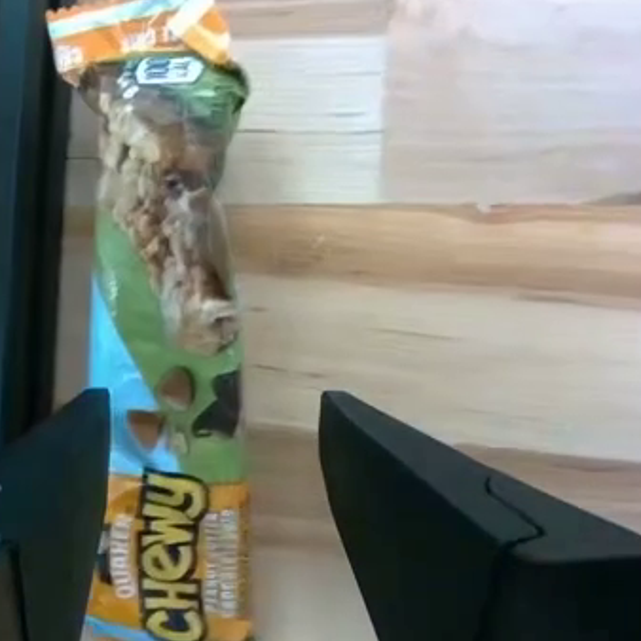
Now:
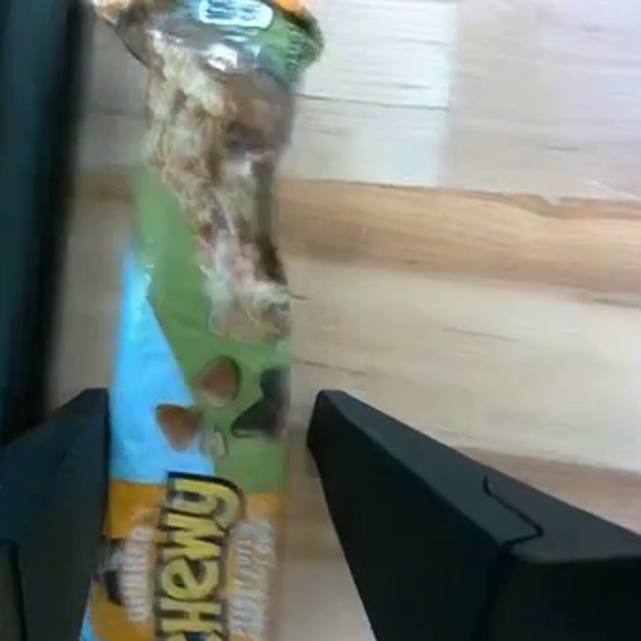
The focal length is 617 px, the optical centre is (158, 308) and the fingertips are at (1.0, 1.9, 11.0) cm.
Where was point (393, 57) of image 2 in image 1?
[331, 90]
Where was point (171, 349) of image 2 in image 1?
[135, 362]
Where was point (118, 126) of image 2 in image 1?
[92, 170]
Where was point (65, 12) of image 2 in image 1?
[42, 76]
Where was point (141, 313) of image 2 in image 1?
[107, 332]
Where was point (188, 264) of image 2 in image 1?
[143, 288]
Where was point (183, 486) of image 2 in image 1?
[154, 481]
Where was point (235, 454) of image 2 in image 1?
[196, 452]
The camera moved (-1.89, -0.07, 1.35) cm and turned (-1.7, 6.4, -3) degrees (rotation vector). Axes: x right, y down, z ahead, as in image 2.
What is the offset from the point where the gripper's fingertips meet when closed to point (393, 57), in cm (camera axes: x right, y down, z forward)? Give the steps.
In image 1: (331, 90)
Lens distortion: small
Without the rotation = (331, 90) rotated by (1.7, -6.4, 3) degrees = (271, 83)
Disparity in x = 271 − 393 = -122 px
Pixels from centre = 271 − 158 = 113 px
Depth = (focal length × move right − pixels from centre × move ahead) / disparity = (617 × (-1.89) − 113 × 1.35) / (-122) = (-1166.13 − 152.55) / (-122) = -1318.68 / (-122) = 10.8 cm
Right of the camera = (x − centre x) × depth / focal length = (393 − 158) × 10.8 / 617 = 4.1 cm
Down from the camera = (y − centre y) × depth / focal length = (57 − 308) × 10.8 / 617 = -4.4 cm
Offset = (right, down, depth) − fingertips = (4.1, -4.4, 10.8) − (1.0, 1.9, 11.0) = (3.1, -6.3, -0.2) cm
Would the fingertips close on that exact spot? no
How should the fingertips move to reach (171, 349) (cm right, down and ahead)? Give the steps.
In image 1: (135, 362)
Lens distortion: small
Without the rotation = (135, 362) rotated by (1.7, -6.4, 3) degrees = (63, 341)
Disparity in x = 63 − 171 = -108 px
Pixels from centre = 63 − 158 = -95 px
Depth = (focal length × move right − pixels from centre × move ahead) / disparity = (617 × (-1.89) − (-95) × 1.35) / (-108) = (-1166.13 − (-128.25)) / (-108) = -1037.88 / (-108) = 9.6 cm
Right of the camera = (x − centre x) × depth / focal length = (171 − 158) × 9.6 / 617 = 0.2 cm
Down from the camera = (y − centre y) × depth / focal length = (349 − 308) × 9.6 / 617 = 0.6 cm
Offset = (right, down, depth) − fingertips = (0.2, 0.6, 9.6) − (1.0, 1.9, 11.0) = (-0.8, -1.3, -1.4) cm
Would the fingertips close on that exact spot? maybe
